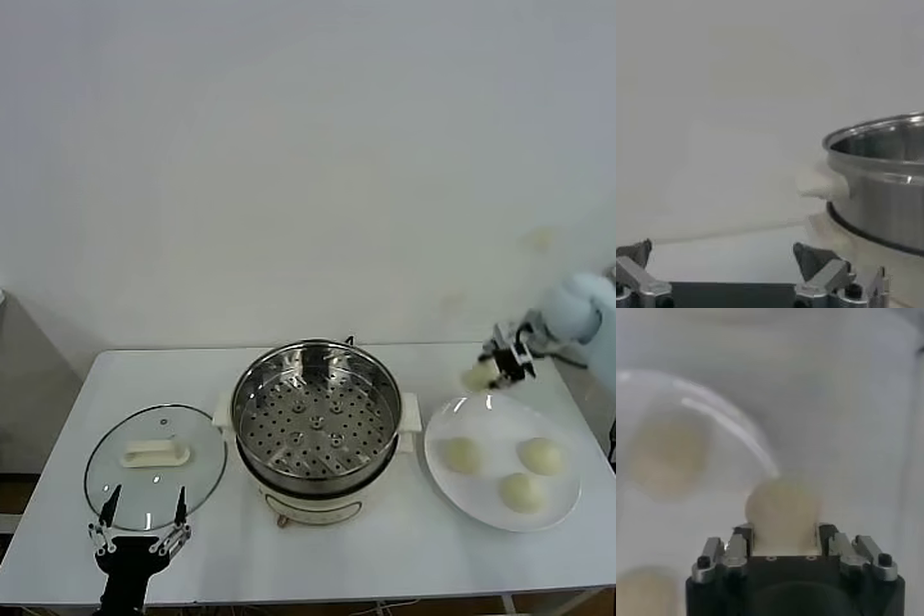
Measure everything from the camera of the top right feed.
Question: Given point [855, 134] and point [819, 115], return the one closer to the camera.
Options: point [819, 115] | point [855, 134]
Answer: point [855, 134]

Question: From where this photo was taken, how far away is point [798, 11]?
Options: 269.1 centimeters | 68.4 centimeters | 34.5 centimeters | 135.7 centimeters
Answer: 68.4 centimeters

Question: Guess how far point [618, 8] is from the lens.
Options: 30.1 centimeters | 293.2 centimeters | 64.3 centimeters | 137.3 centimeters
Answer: 64.3 centimeters

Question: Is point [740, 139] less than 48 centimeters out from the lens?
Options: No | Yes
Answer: No

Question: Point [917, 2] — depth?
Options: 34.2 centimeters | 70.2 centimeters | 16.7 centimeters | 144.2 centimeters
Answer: 70.2 centimeters

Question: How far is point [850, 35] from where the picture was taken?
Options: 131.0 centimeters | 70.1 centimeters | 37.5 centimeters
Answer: 70.1 centimeters

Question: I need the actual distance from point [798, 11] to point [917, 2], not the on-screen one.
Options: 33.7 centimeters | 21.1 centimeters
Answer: 21.1 centimeters

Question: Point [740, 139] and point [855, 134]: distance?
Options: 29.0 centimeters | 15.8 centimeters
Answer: 29.0 centimeters

